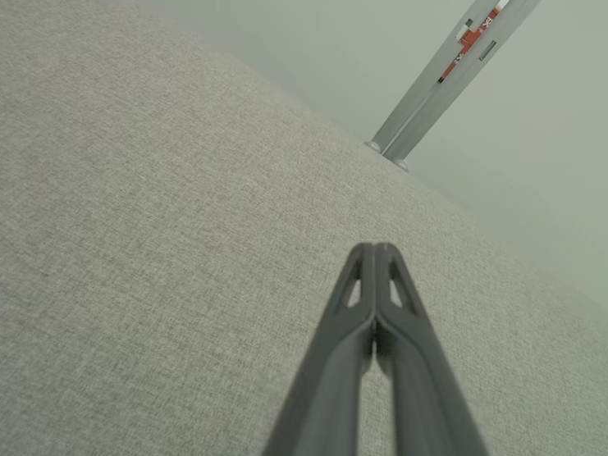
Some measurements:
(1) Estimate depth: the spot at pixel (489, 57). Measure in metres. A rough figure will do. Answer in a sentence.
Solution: The spot at pixel (489, 57) sits 0.63m from the camera.
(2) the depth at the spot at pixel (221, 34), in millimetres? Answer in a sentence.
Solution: The depth of the spot at pixel (221, 34) is 698mm.
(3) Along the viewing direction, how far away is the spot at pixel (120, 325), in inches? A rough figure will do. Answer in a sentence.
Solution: From where the picture was taken, the spot at pixel (120, 325) is about 7in away.
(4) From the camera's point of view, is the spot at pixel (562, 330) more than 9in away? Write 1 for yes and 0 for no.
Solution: 1
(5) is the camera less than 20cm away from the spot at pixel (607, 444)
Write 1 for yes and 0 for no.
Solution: 0
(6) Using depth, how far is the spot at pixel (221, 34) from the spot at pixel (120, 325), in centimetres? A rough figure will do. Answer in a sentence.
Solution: The straight-line distance between the spot at pixel (221, 34) and the spot at pixel (120, 325) is 64cm.
